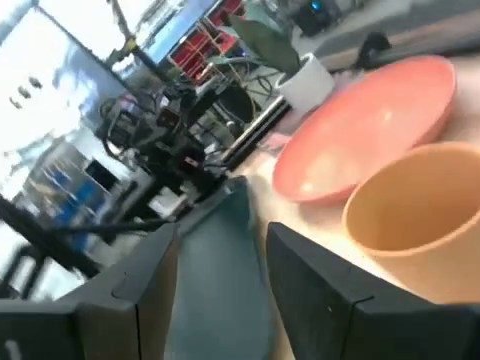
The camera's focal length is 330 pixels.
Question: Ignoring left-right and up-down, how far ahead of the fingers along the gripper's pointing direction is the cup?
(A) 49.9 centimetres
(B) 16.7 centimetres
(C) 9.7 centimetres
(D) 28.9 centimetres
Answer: C

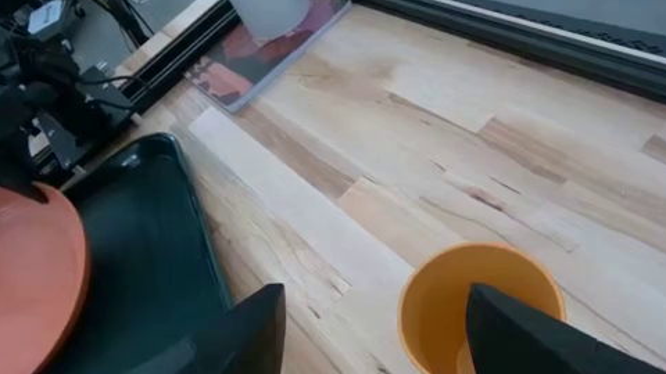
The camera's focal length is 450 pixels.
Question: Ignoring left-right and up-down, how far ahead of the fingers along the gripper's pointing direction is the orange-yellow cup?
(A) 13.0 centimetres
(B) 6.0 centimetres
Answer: A

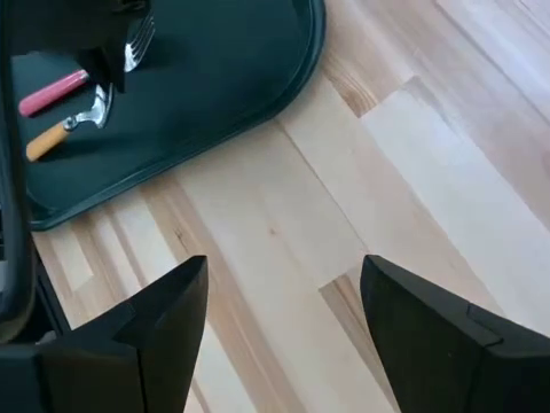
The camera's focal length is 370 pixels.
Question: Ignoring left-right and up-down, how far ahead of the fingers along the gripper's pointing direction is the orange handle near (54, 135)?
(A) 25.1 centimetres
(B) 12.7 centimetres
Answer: A

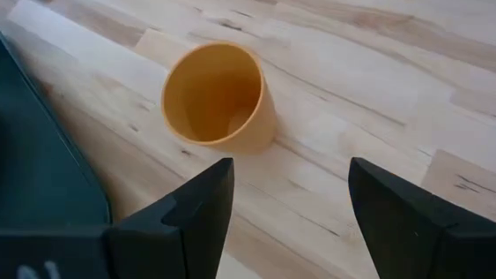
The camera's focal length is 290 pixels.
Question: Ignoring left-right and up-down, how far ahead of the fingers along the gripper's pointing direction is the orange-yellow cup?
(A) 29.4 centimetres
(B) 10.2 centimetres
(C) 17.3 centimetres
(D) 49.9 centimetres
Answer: C

